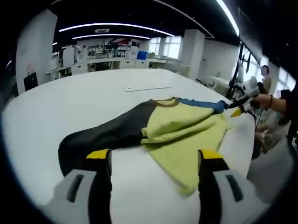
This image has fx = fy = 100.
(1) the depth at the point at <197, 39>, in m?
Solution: 3.236 metres.
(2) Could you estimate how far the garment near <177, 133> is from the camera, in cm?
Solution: 25.3 centimetres.
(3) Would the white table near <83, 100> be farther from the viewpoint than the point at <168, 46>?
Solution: No.
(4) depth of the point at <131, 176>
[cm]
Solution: 15.1 centimetres.
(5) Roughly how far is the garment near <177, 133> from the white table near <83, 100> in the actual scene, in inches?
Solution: 15.2 inches.
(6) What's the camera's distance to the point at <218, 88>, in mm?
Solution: 2031 millimetres.
